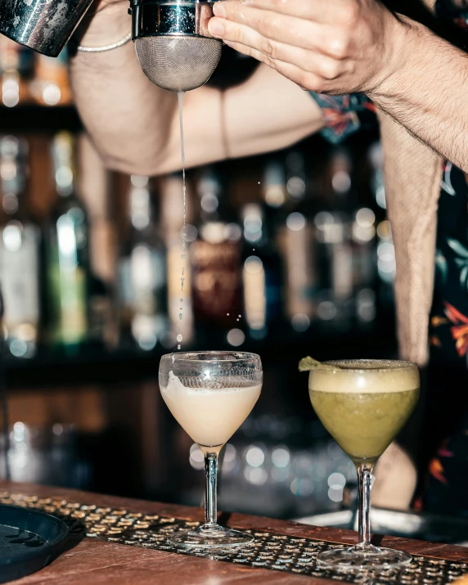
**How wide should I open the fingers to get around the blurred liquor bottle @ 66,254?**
6.2 cm

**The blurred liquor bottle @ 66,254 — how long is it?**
31.8 cm

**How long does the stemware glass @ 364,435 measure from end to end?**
16.1 cm

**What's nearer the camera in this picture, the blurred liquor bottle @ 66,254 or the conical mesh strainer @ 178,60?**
The conical mesh strainer

